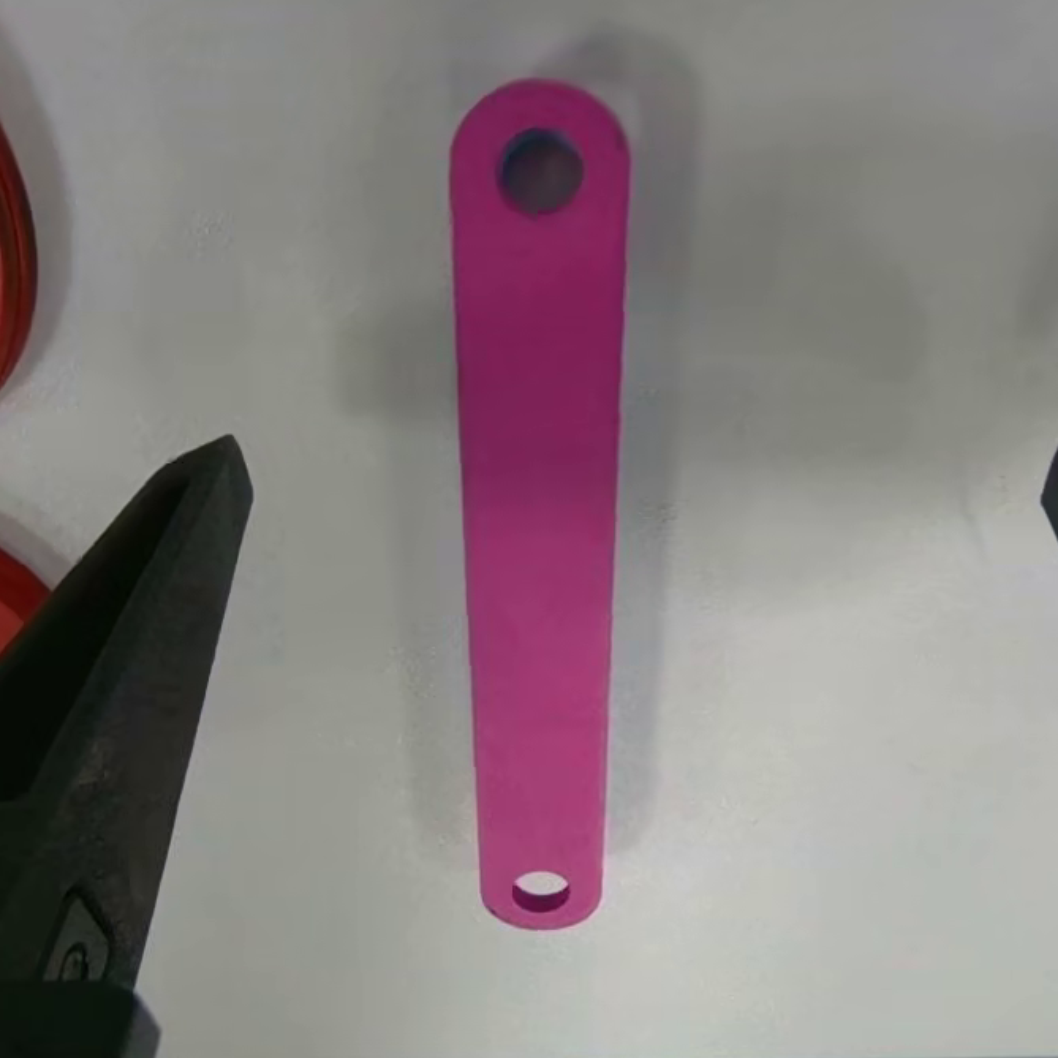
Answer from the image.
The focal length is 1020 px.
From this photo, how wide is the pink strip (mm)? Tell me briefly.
Width-wise, the pink strip comes in at 20 mm.

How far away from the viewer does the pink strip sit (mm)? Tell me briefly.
The distance from the camera to the pink strip is 131 mm.

